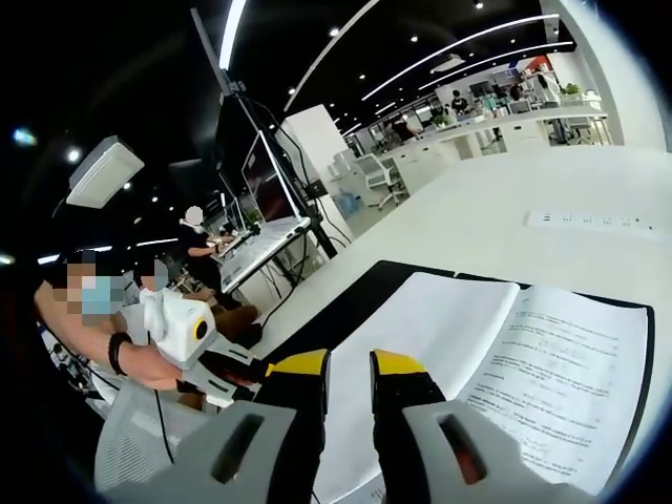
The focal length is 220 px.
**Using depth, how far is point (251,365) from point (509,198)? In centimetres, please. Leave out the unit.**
56.5

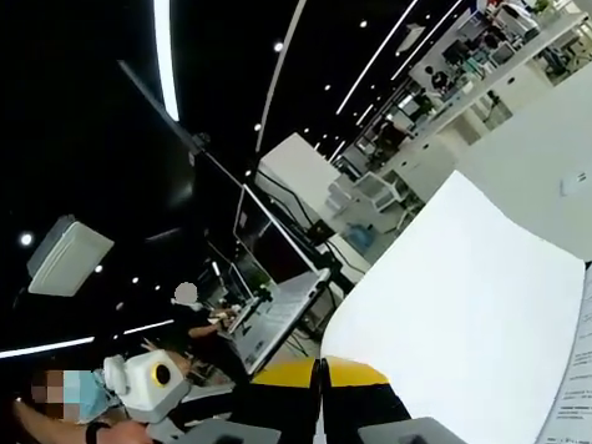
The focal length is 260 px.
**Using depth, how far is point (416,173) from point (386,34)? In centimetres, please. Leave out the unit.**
347.0

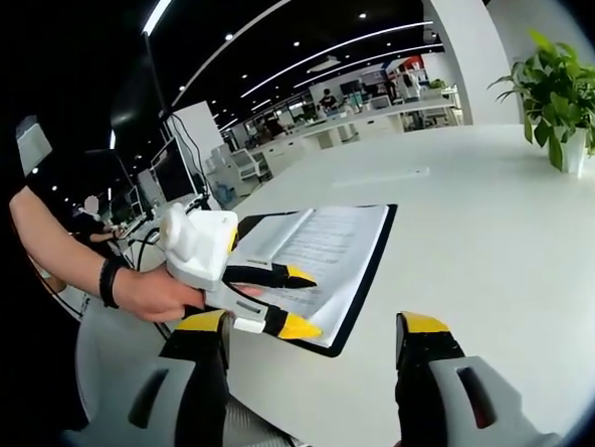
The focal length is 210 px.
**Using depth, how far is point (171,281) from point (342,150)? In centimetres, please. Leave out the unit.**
101.6

